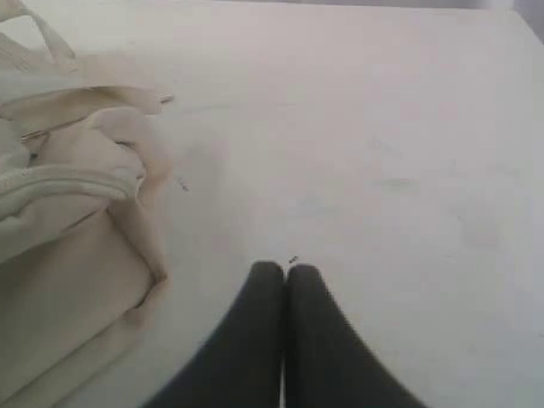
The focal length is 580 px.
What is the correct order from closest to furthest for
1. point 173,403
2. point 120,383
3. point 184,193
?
point 173,403, point 120,383, point 184,193

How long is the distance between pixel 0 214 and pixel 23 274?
0.210 ft

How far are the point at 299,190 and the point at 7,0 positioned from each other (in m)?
0.267

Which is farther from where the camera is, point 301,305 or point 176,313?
point 176,313

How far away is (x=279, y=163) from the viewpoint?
1.447ft

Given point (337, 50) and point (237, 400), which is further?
point (337, 50)

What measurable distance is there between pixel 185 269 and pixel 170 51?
12.20 inches

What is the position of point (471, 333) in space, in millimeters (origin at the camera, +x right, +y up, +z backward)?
(107, -69, -321)

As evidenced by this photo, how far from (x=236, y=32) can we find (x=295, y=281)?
55.9 cm

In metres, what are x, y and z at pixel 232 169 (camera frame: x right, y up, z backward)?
(-0.029, 0.026, -0.435)

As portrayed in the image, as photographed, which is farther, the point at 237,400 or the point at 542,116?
the point at 542,116

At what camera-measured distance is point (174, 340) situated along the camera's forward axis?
31.8 cm

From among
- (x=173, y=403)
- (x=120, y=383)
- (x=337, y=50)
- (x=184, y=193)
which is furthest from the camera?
(x=337, y=50)

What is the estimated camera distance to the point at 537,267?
1.177 ft

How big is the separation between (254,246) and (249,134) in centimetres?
12.9

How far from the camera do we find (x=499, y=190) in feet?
1.367

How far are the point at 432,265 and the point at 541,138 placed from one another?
18.6cm

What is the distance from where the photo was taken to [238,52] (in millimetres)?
590

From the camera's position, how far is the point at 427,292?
343 mm

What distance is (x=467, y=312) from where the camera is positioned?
0.332 metres

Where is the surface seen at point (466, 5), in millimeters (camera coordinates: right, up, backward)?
(263, 269, -770)

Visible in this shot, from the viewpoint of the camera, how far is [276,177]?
1.401ft

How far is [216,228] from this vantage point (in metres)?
0.385
